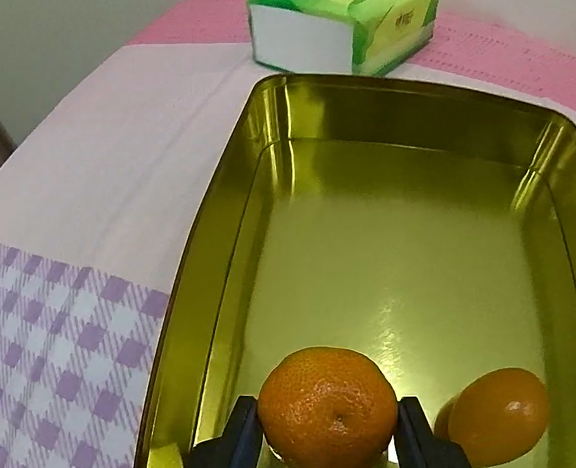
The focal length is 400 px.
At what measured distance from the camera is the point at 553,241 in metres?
0.183

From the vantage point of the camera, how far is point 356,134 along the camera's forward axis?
22.7 centimetres

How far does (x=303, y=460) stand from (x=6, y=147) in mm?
1111

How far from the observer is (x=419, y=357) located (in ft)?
0.507

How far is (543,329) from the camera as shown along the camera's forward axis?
155 mm

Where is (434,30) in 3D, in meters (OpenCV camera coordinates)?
(0.136, -0.209, 0.344)

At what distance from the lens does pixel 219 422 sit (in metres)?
0.145

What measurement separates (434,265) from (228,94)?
194mm

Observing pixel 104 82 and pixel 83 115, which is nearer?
pixel 83 115

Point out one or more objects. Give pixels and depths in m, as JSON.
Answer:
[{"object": "green tissue pack", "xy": [345, 30], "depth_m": 0.235}, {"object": "gold tin tray", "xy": [423, 189], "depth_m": 0.209}, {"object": "orange mandarin", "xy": [330, 420], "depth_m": 0.097}]

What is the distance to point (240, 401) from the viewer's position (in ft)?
0.348

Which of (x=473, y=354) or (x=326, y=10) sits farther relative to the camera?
(x=326, y=10)

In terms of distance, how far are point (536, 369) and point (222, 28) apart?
391 millimetres

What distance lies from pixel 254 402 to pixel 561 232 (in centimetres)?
18.7

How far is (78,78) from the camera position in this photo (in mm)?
640

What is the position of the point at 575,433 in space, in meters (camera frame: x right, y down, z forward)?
(0.124, 0.081, 0.124)

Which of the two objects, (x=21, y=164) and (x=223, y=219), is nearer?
(x=223, y=219)

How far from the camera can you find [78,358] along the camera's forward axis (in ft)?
0.550
